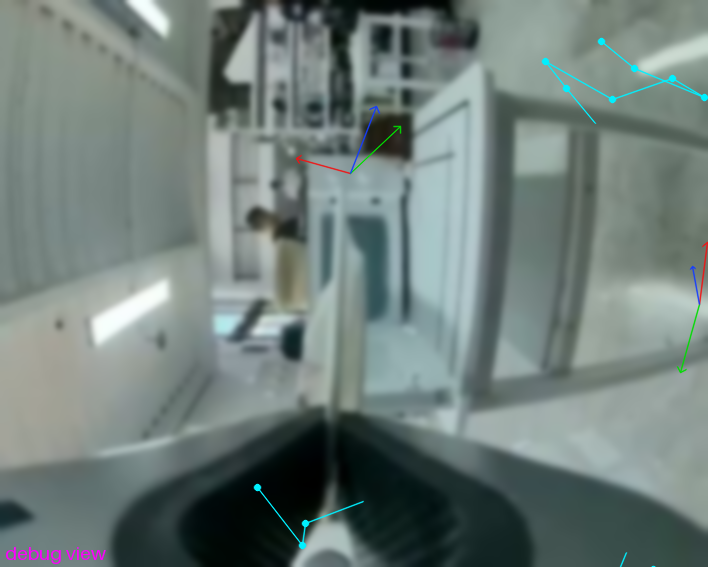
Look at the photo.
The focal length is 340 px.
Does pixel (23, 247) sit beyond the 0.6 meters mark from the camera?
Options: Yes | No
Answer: Yes
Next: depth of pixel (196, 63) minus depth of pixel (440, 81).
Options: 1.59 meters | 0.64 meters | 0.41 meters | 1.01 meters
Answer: 1.01 meters
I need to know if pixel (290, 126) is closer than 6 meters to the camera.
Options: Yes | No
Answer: Yes
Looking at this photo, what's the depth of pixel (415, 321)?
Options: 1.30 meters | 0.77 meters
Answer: 0.77 meters
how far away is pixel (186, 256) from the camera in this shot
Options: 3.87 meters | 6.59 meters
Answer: 3.87 meters
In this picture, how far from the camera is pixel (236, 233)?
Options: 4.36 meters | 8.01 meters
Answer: 4.36 meters
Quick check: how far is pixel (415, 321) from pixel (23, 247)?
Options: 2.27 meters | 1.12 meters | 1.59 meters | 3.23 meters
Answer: 2.27 meters
